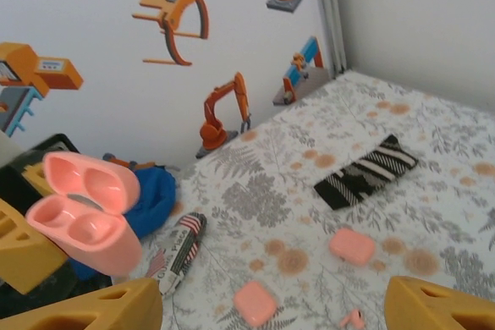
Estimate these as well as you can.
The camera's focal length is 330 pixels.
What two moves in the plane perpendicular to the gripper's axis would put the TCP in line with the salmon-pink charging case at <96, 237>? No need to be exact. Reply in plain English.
To line the gripper up with the salmon-pink charging case at <96, 237> in its own frame, it should move 8cm to the left and 2cm down.
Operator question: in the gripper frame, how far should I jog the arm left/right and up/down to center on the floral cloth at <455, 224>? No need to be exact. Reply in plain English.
To center the floral cloth at <455, 224> on the tool axis, the gripper moves 25cm to the right and 19cm down.
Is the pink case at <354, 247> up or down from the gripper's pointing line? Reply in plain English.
For pointing at the pink case at <354, 247>, the required vertical shift in the gripper frame is down.
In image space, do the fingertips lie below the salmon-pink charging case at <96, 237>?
Yep.
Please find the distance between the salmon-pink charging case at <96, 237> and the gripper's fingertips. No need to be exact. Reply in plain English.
From the end effector fingertips to the salmon-pink charging case at <96, 237> it is 10cm.
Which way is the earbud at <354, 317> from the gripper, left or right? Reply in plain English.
The lateral correction needed for the earbud at <354, 317> is to the right.
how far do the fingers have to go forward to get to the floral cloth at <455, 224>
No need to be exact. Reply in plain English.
Along the gripper's pointing direction, the floral cloth lies ahead of the fingertips by 31cm.
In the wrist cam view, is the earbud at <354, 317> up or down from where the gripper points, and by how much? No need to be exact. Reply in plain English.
In the wrist camera image, the vertical offset of the earbud at <354, 317> from the gripper's pointing line is 25cm down.
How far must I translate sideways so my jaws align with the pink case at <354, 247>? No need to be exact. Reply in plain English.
The side-to-side move that centers the gripper on the pink case at <354, 247> is 11cm to the right.
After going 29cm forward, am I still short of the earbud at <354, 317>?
Nope
